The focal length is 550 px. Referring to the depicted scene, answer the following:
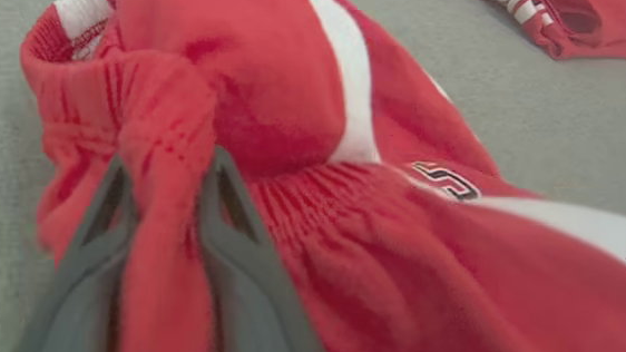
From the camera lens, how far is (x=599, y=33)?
39.3 cm

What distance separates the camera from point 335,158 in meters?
0.13

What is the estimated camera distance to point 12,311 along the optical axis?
0.391 ft

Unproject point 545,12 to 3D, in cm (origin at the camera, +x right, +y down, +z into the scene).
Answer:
(14.7, -10.7, 39.5)

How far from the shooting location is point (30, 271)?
12.7 cm

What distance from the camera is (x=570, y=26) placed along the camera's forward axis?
1.301 feet

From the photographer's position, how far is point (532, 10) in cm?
39.3

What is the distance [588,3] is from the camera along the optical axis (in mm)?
392

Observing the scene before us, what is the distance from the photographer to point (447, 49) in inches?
13.14

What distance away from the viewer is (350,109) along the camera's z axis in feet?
0.43

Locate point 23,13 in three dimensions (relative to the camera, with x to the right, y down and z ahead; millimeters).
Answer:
(-113, -65, 193)

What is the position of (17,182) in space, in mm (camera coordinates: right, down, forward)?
(-84, 2, 141)
